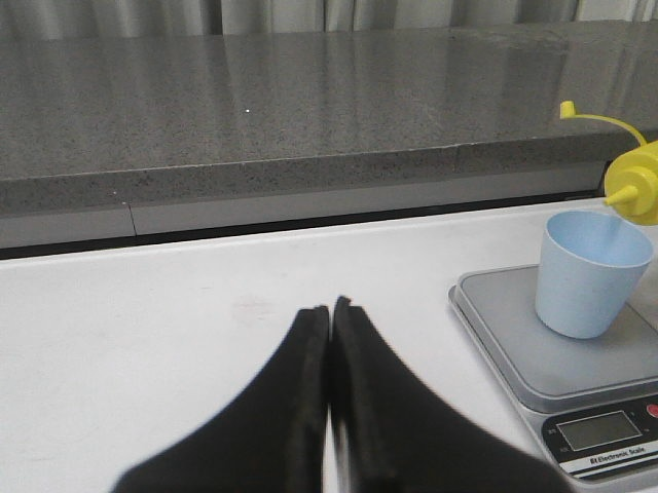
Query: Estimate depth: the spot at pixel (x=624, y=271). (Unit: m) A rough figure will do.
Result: It's about 0.35 m away.
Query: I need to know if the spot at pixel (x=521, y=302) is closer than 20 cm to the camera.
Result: Nope.
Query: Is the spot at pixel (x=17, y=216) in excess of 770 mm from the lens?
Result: Nope.
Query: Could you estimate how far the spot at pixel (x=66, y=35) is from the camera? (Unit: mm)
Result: 996 mm, roughly.
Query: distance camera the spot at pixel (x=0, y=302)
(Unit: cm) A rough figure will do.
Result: It's about 50 cm away.
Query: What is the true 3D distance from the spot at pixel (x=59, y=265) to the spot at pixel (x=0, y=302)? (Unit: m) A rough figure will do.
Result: That's roughly 0.07 m.
